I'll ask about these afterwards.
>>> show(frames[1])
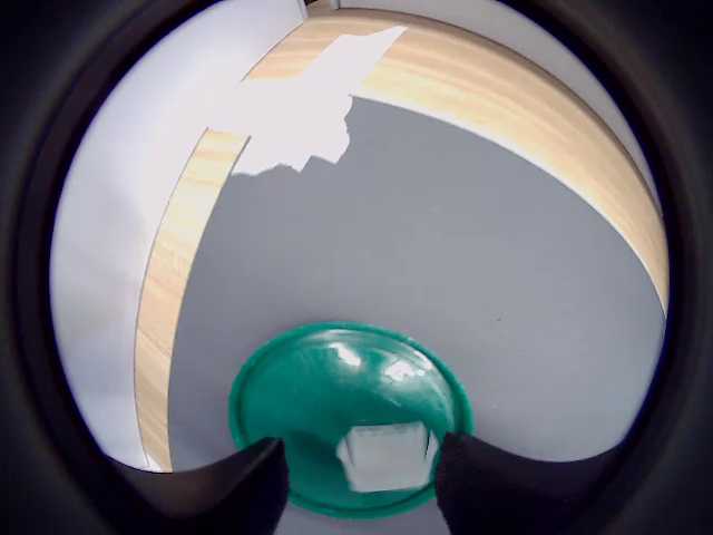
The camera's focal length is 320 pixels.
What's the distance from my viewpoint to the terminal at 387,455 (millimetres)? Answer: 85
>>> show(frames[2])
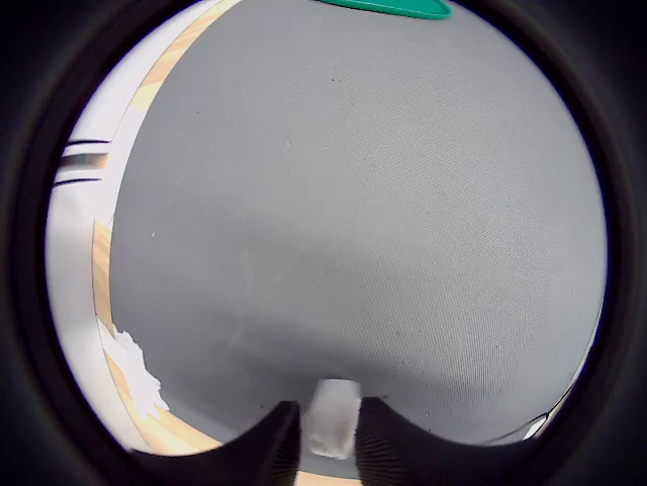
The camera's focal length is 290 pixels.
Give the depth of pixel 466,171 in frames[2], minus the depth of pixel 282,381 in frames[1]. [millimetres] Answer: -21
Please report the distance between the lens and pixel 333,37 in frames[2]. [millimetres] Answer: 74
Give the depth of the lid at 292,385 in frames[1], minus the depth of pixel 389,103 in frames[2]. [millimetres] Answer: 21
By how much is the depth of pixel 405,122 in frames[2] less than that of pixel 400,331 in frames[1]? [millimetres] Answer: 22
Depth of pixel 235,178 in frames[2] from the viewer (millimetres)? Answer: 85
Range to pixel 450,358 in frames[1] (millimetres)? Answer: 96
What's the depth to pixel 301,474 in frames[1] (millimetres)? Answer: 94
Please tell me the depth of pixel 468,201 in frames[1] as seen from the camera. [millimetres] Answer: 99
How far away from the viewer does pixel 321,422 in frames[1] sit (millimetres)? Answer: 96
